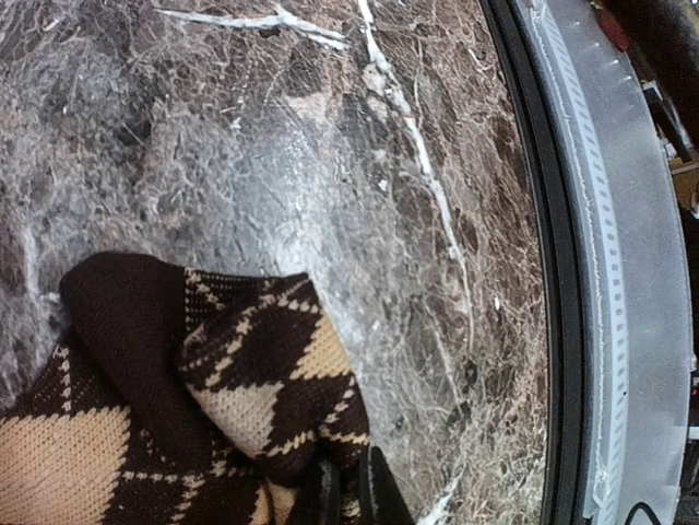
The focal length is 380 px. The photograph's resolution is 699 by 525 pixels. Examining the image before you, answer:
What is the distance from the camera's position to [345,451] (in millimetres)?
82

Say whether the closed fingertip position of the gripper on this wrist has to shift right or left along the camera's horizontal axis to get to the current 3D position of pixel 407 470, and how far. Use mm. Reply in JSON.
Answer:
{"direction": "right", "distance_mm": 21}

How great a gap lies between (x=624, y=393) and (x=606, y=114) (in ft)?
0.831

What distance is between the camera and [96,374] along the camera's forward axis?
0.223 feet

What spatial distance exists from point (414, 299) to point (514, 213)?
0.258 ft

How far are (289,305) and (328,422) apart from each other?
3.0 cm

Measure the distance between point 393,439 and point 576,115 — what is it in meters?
0.260

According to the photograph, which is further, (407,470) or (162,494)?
(407,470)

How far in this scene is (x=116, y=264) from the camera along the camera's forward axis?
7.3 centimetres

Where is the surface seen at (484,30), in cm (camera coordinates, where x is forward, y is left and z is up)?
(18.9, -8.9, 14.4)

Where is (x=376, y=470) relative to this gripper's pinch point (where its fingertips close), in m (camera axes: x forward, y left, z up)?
(-0.017, -0.006, 0.007)

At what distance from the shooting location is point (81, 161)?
0.262 feet

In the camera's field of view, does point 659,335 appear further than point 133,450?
Yes

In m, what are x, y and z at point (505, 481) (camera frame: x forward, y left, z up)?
(0.140, -0.075, -0.099)

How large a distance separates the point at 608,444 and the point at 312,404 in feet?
0.800

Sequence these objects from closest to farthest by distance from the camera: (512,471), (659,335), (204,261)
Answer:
(204,261) < (512,471) < (659,335)

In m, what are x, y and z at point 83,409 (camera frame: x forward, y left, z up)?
(0.064, 0.056, -0.032)

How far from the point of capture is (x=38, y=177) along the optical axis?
73 mm

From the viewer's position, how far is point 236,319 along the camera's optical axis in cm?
7.1

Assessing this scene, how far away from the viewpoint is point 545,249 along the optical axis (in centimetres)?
17.6

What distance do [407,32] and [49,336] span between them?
18.0cm

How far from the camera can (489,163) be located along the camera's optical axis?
0.162m

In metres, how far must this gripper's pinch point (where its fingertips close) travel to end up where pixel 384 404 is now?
0.027

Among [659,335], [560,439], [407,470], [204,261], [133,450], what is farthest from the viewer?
[659,335]

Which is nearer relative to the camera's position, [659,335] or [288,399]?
[288,399]

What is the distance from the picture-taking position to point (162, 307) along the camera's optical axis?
7.6 centimetres

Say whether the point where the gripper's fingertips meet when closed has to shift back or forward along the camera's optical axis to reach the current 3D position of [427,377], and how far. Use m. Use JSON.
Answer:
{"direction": "forward", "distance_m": 0.032}
